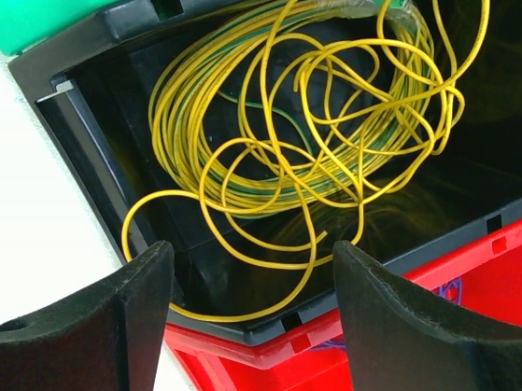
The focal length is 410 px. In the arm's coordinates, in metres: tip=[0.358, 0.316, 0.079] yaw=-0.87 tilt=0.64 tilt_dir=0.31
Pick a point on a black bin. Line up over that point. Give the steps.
Black bin: pixel (96, 138)
Spot straight below the gripper: (228, 212)
Error right in the picture ≈ -0.052 m
Error up in the picture ≈ 0.040 m
Picture right, in the arm's axes = (cos(yaw), sin(yaw)) = (cos(-0.87), sin(-0.87)) = (0.645, -0.764)
Picture up, in the arm's axes = (-sin(yaw), cos(yaw)) = (0.764, 0.645)
Move = error right × picture right + error up × picture up = -0.052 × (0.645, -0.764) + 0.040 × (0.764, 0.645) = (-0.003, 0.066) m
Goal = tip + move = (0.358, 0.316) + (-0.003, 0.066) = (0.355, 0.382) m
Distance to move = √((-0.003)² + 0.066²) = 0.066 m
Lined up before the move (within 0.02 m)? 0.066 ≥ 0.02, so no
